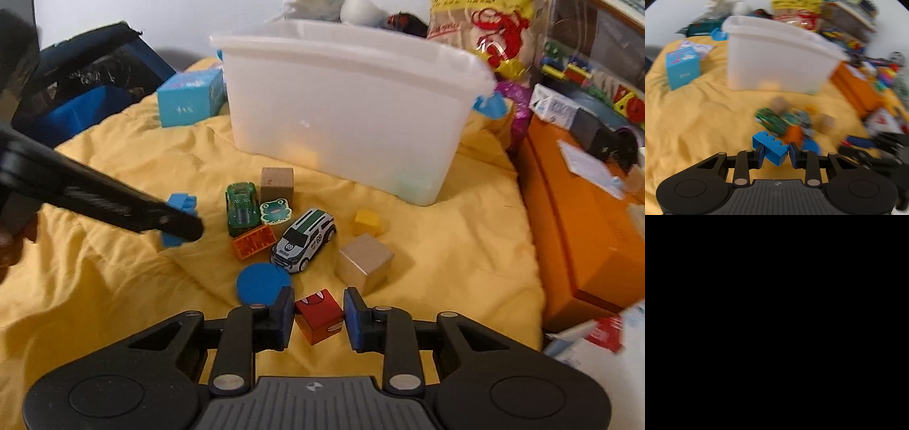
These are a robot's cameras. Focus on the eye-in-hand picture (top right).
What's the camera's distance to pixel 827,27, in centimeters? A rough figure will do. 43 cm
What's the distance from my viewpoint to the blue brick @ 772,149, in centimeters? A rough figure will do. 14 cm
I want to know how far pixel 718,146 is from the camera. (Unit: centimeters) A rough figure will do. 16 cm
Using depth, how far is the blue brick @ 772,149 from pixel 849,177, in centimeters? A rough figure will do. 9 cm
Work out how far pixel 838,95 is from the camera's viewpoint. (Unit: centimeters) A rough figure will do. 36 cm
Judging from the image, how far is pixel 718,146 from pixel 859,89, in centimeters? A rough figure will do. 40 cm
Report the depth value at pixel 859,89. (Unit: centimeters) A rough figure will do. 32 cm
